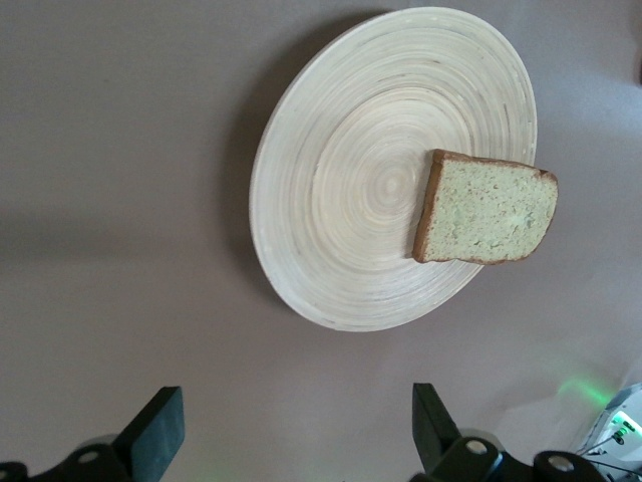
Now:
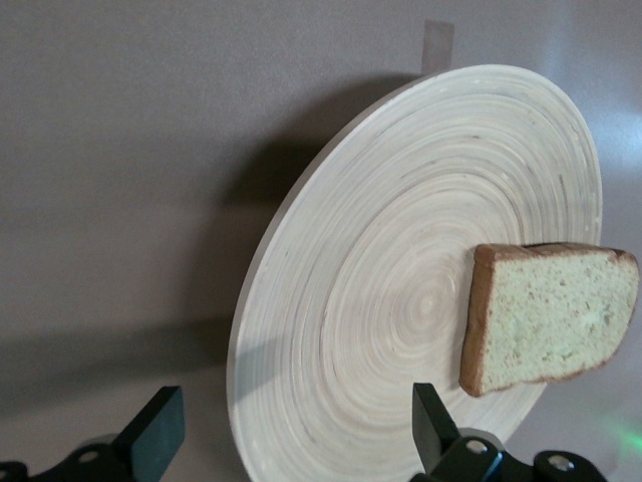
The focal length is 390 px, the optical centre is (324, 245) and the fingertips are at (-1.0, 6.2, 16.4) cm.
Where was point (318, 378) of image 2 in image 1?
[307, 211]
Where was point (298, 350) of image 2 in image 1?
[296, 185]
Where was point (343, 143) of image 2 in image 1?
[336, 44]
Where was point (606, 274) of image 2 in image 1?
[530, 186]
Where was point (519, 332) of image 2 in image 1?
[458, 219]
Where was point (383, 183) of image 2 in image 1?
[364, 82]
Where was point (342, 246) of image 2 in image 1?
[333, 120]
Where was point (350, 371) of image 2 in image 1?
[330, 216]
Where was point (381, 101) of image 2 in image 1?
[362, 22]
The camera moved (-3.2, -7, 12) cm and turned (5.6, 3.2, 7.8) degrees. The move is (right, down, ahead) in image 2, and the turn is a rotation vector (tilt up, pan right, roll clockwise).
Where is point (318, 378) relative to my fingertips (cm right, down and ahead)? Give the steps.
Same point in image 1: (307, 211)
Lens distortion: small
Corrected for the turn = (307, 211) rotated by (-5.6, -3.2, -7.8) degrees = (283, 253)
Shift in y = 253 - 378 = -125 px
Pixels from centre = 253 - 245 = 8 px
Depth = (focal length · move down - pixels from centre · move ahead) / shift = (390 · (-7) - 8 · 12) / (-125) = (-2730 - 96) / (-125) = -2826 / (-125) = 22.6 cm
Right of the camera = (x - centre x) · depth / focal length = (318 - 324) · 22.6 / 390 = -0.3 cm
Down from the camera = (y - centre y) · depth / focal length = (378 - 245) · 22.6 / 390 = 7.7 cm
Offset = (right, down, depth) - fingertips = (-0.3, 7.7, 22.6) - (-1.0, 6.2, 16.4) = (0.7, 1.5, 6.2) cm
Between the fingers? no
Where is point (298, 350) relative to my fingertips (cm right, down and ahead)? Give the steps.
Same point in image 1: (296, 185)
Lens distortion: small
Corrected for the turn = (296, 185) rotated by (-5.6, -3.2, -7.8) degrees = (269, 229)
Shift in y = 229 - 350 = -121 px
Pixels from centre = 229 - 245 = -16 px
Depth = (focal length · move down - pixels from centre · move ahead) / shift = (390 · (-7) - (-16) · 12) / (-121) = (-2730 - (-192)) / (-121) = -2538 / (-121) = 21.0 cm
Right of the camera = (x - centre x) · depth / focal length = (298 - 324) · 21.0 / 390 = -1.4 cm
Down from the camera = (y - centre y) · depth / focal length = (350 - 245) · 21.0 / 390 = 5.7 cm
Offset = (right, down, depth) - fingertips = (-1.4, 5.7, 21.0) - (-1.0, 6.2, 16.4) = (-0.4, -0.5, 4.6) cm
Between the fingers? no
